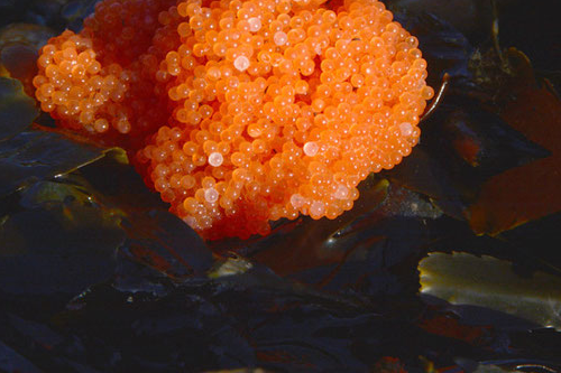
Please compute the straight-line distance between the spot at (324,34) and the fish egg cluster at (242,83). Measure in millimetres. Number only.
16
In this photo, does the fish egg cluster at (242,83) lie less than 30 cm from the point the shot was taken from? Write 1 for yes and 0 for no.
1
